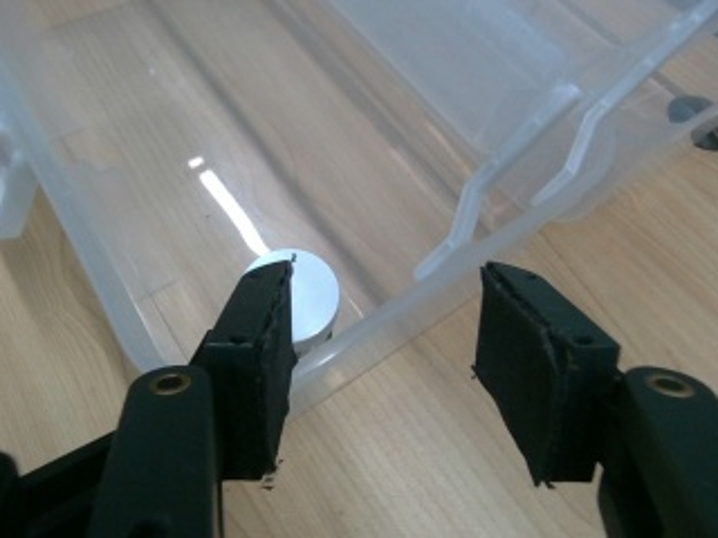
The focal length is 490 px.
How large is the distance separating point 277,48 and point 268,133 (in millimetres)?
77

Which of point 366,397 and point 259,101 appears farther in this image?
point 259,101

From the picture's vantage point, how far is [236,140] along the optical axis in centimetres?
29.2

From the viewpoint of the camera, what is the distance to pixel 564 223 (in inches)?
11.37

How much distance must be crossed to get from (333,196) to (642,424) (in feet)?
0.76

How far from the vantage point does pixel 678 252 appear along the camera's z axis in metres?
0.29

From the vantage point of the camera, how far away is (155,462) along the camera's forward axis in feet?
0.18

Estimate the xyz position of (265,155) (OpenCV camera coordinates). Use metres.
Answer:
(-0.056, -0.068, 0.289)

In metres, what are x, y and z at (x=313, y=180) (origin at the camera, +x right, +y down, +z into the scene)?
(-0.027, -0.052, 0.284)

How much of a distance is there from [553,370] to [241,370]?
0.05 meters

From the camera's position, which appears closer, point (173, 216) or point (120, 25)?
point (173, 216)

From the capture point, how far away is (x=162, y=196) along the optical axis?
269 mm

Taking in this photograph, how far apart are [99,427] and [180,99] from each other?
0.20 meters

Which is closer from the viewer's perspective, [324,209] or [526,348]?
[526,348]

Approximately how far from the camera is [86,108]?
29.2cm

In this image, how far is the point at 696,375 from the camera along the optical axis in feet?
0.83

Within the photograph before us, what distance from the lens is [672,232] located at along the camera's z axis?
0.965 feet
